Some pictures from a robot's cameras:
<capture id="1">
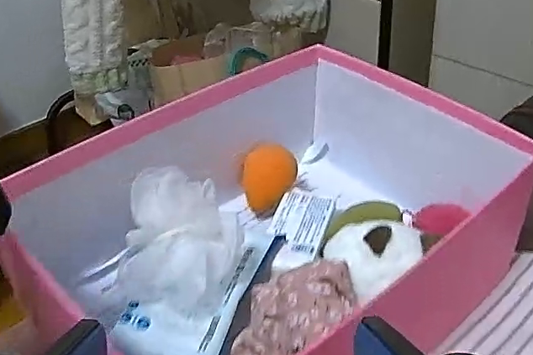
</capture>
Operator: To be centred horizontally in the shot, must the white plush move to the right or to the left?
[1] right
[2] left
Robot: [2]
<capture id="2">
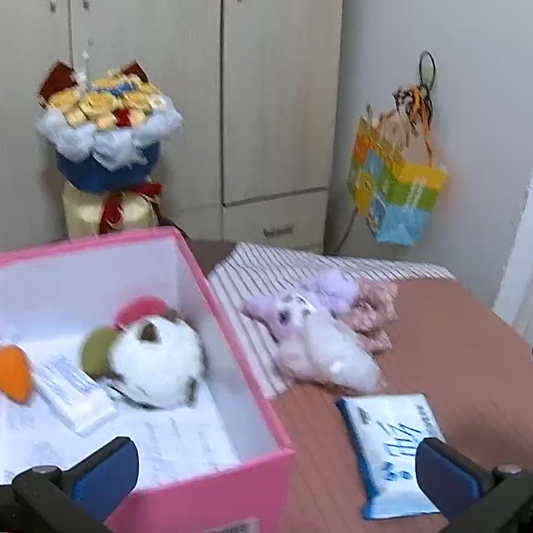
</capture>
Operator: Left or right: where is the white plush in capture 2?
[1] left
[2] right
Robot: [1]
